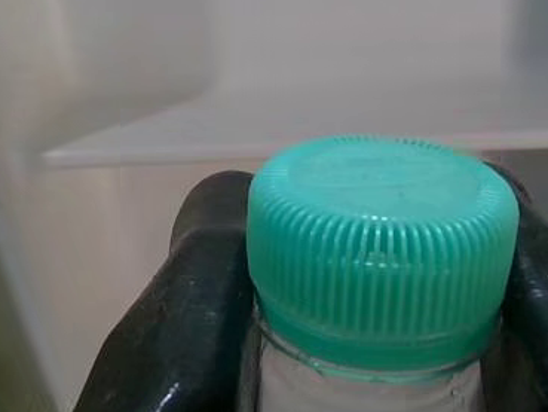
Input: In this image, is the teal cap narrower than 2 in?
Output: yes
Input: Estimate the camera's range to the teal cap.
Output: 2.3 in
